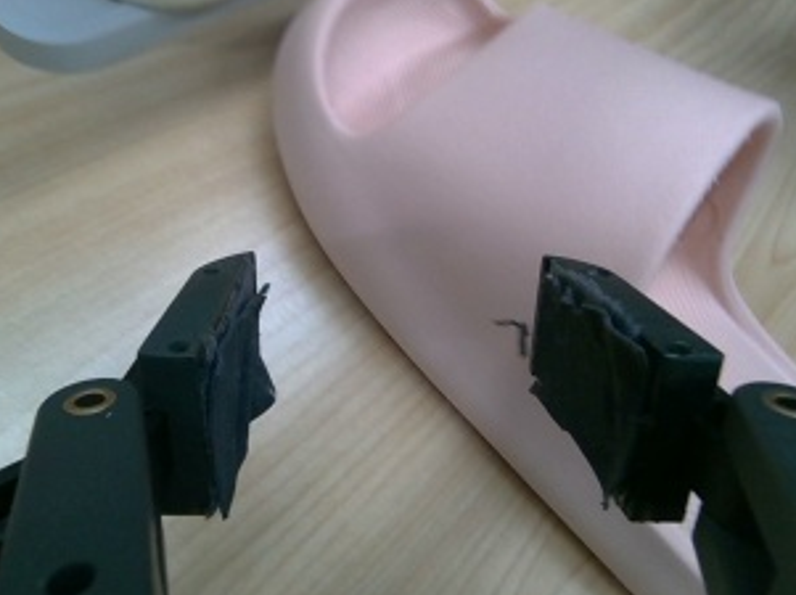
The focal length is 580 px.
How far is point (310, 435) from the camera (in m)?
0.16
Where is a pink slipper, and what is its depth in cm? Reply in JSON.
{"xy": [498, 138], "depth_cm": 14.5}
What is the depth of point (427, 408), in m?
0.17
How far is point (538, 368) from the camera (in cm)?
10.7
